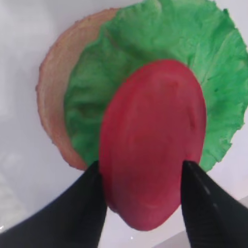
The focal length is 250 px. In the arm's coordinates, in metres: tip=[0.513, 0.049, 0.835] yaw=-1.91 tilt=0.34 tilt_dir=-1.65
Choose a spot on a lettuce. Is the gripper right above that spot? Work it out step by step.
Lettuce: pixel (213, 67)
Going straight down, the gripper lands at: (145, 170)
Offset right in the image ≈ 0.047 m
Offset up in the image ≈ 0.044 m
Image right, in the arm's axes = (cos(yaw), sin(yaw)) = (cos(-1.91), sin(-1.91)) = (-0.333, -0.943)
Image up, in the arm's axes = (-sin(yaw), cos(yaw)) = (0.943, -0.333)
Move = offset right × image right + offset up × image up = 0.047 × (-0.333, -0.943) + 0.044 × (0.943, -0.333) = (0.026, -0.059) m
Goal = tip + move = (0.513, 0.049) + (0.026, -0.059) = (0.539, -0.010) m
Distance to move = √(0.026² + (-0.059)²) = 0.064 m
Lined up (within 0.02 m)? 0.064 ≥ 0.02, so no
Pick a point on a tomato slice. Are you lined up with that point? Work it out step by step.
Tomato slice: pixel (153, 139)
Going straight down, the gripper lands at: (145, 170)
Offset right in the image ≈ 0.002 m
Offset up in the image ≈ 0.018 m
Image right, in the arm's axes = (cos(yaw), sin(yaw)) = (cos(-1.91), sin(-1.91)) = (-0.333, -0.943)
Image up, in the arm's axes = (-sin(yaw), cos(yaw)) = (0.943, -0.333)
Move = offset right × image right + offset up × image up = 0.002 × (-0.333, -0.943) + 0.018 × (0.943, -0.333) = (0.016, -0.008) m
Goal = tip + move = (0.513, 0.049) + (0.016, -0.008) = (0.529, 0.041) m
Distance to move = √(0.016² + (-0.008)²) = 0.018 m
Lined up (within 0.02 m)? 0.018 < 0.02, so yes
